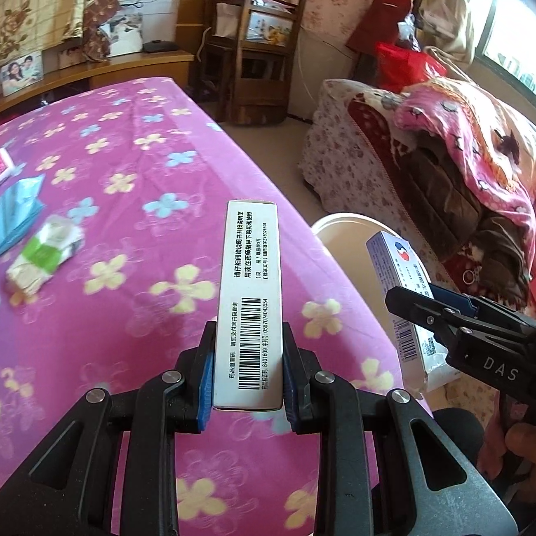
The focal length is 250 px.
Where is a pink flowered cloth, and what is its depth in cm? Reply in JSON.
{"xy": [118, 173], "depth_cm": 26.5}
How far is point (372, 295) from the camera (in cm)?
51.3
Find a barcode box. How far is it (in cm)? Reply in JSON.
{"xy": [250, 297], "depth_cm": 10.7}
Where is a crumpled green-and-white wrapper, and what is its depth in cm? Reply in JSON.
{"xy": [43, 256], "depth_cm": 16.8}
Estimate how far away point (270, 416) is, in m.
0.155
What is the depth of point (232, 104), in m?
1.149
